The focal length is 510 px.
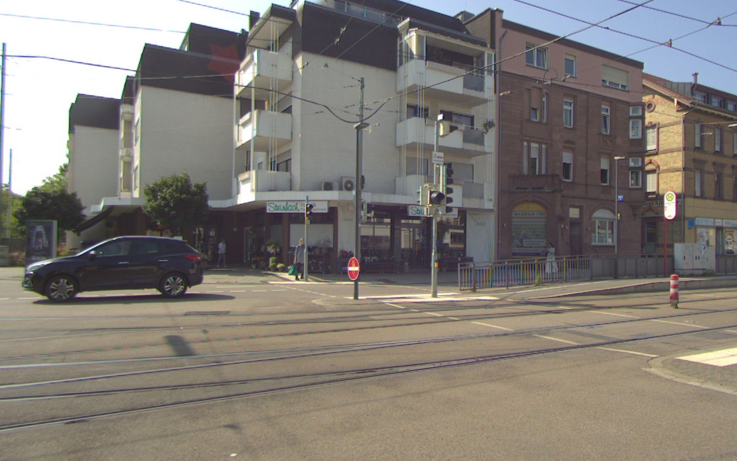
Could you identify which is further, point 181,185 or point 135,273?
point 181,185

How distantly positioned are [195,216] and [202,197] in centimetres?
124

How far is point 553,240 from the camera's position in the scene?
29381mm

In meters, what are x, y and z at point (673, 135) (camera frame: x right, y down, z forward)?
(24.69, -7.38, 39.80)

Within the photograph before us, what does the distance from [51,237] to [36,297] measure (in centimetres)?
918

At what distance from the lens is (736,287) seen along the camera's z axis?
19.5 feet

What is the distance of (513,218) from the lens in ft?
99.4

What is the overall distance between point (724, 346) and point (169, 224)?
977 inches

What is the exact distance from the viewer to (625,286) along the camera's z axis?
54.6 ft

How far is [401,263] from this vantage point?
26.0 metres

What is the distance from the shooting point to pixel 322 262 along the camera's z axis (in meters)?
24.9

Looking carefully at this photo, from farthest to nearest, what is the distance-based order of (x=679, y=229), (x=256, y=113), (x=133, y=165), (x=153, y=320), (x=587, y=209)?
1. (x=679, y=229)
2. (x=587, y=209)
3. (x=133, y=165)
4. (x=256, y=113)
5. (x=153, y=320)

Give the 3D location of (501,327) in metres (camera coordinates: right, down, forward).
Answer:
(2.39, 1.68, 8.99)

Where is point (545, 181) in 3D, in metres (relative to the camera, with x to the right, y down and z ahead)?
(10.63, -2.78, 29.83)

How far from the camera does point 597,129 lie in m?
34.2

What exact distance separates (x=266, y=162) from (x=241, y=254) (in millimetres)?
7180

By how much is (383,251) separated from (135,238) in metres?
14.6

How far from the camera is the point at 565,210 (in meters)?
32.8

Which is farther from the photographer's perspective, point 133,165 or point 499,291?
point 133,165

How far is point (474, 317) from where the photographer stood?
10258mm

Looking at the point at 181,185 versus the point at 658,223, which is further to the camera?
the point at 658,223

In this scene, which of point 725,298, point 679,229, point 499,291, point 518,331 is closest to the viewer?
point 725,298

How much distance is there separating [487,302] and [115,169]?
3795 centimetres
